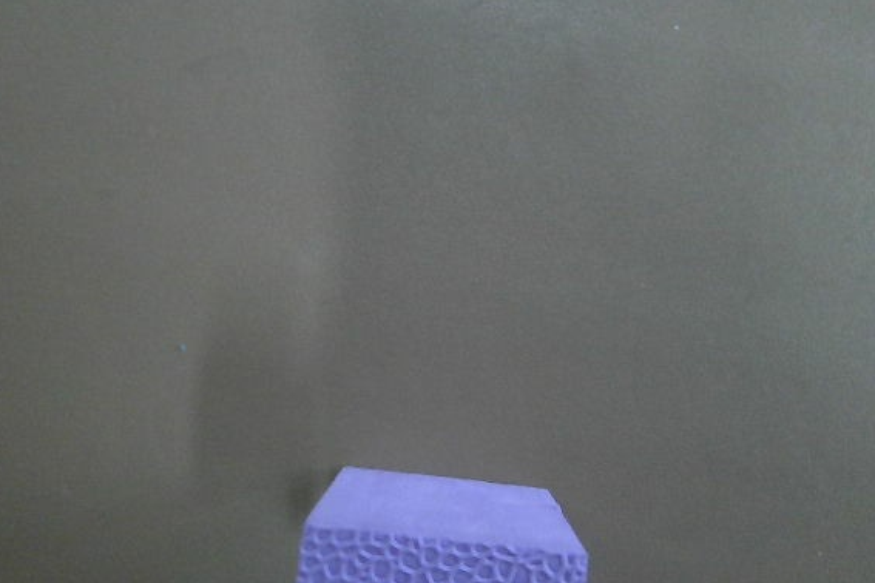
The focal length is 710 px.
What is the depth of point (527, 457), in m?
0.21
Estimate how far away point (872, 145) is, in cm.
21.1
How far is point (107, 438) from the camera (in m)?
0.22
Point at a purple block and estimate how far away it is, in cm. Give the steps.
Location: (425, 566)
Edge pixels: (300, 562), (586, 582)
Span in pixels = sqrt((586 - 300)^2 + (582 - 562)^2) = 287 px
Physical span: about 6.0 cm
Depth = focal length * physical span / span in pixels = 710 * 6.0 / 287 = 14.8 cm
